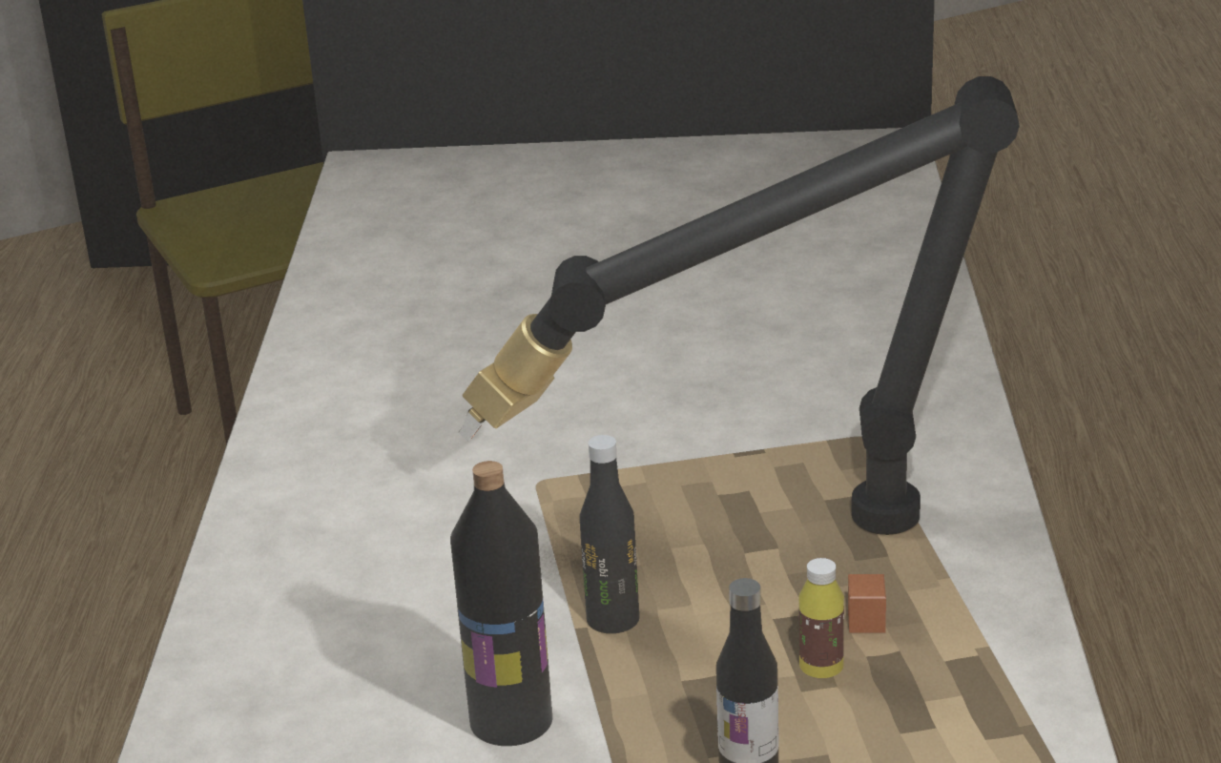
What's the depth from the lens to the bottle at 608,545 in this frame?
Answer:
2.24 meters.
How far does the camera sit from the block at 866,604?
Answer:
2.25 meters.
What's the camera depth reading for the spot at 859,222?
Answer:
3.20 meters.
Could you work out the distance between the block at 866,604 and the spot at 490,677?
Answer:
0.43 meters.
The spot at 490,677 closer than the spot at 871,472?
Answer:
Yep.
